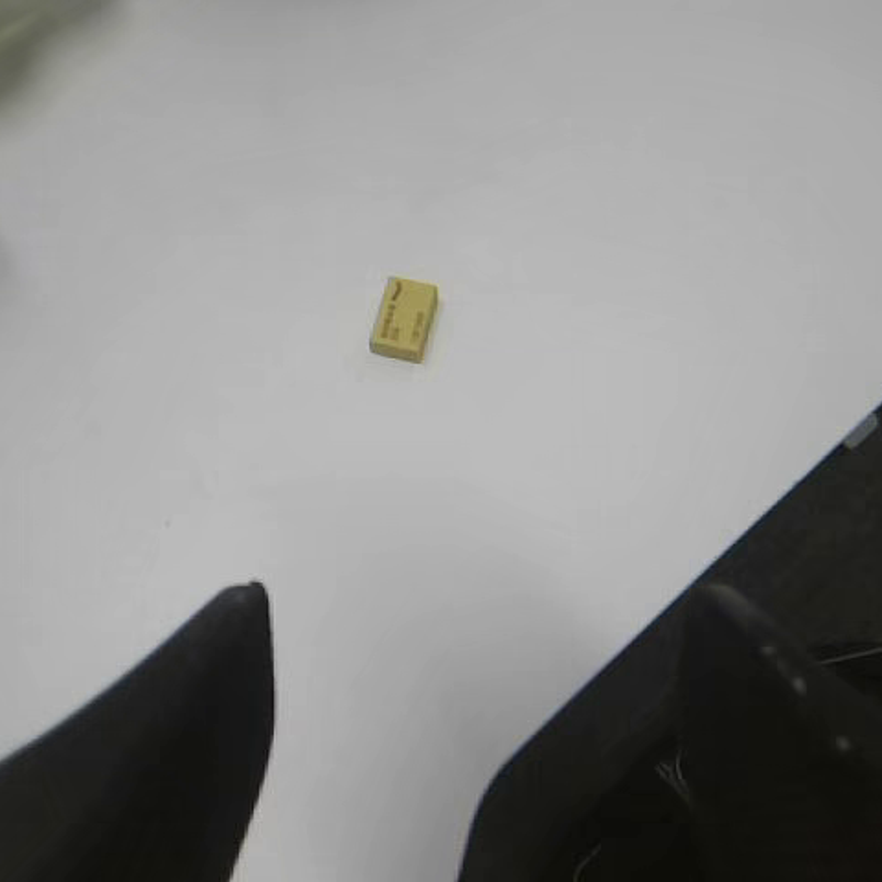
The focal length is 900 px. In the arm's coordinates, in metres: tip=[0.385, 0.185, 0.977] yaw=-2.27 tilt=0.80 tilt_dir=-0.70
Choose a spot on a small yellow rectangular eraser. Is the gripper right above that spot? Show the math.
Small yellow rectangular eraser: at (407, 313)
Where the gripper would land: (461, 757)
Offset right in the picture: about -0.024 m
Offset up in the picture: about 0.165 m
Picture right, in the arm's axes = (cos(yaw), sin(yaw)) = (cos(-2.27), sin(-2.27)) = (-0.644, -0.765)
Picture up, in the arm's axes = (-sin(yaw), cos(yaw)) = (0.765, -0.644)
Move = offset right * picture right + offset up * picture up = -0.024 * (-0.644, -0.765) + 0.165 * (0.765, -0.644) = (0.142, -0.088) m
New position = tip + move = (0.385, 0.185) + (0.142, -0.088) = (0.527, 0.097) m
Distance to move = sqrt(0.142^2 + (-0.088)^2) = 0.167 m
Lined up (within 0.02 m)? 0.167 >= 0.02, so no
